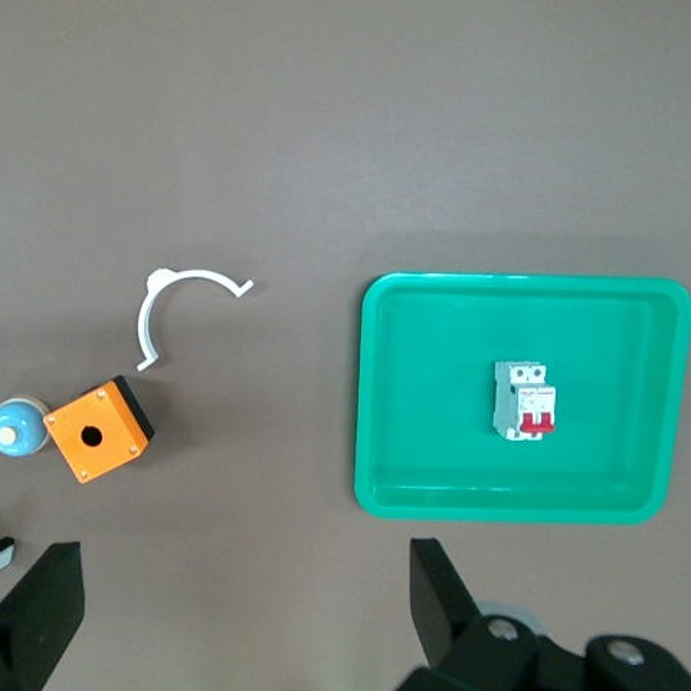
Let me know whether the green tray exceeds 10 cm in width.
yes
